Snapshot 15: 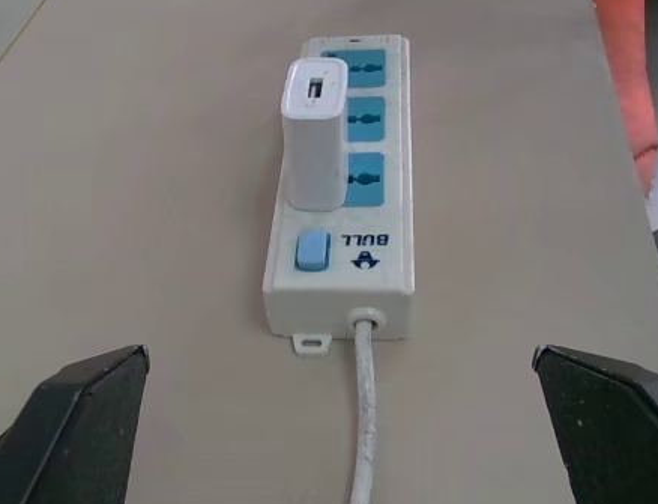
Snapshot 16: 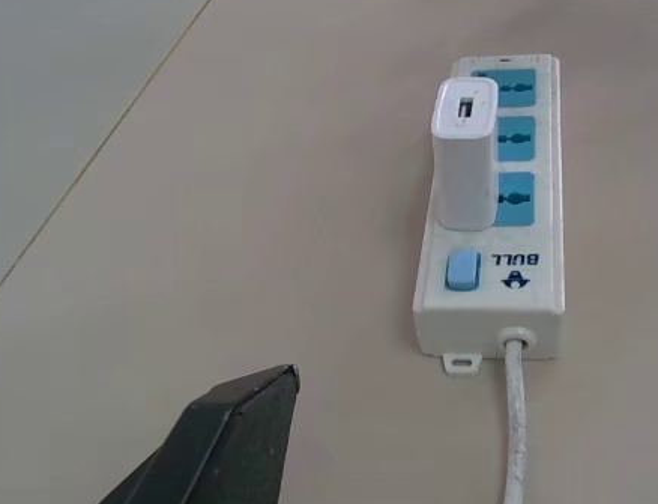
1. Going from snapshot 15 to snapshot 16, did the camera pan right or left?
left
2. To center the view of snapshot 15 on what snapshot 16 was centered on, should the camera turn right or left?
left
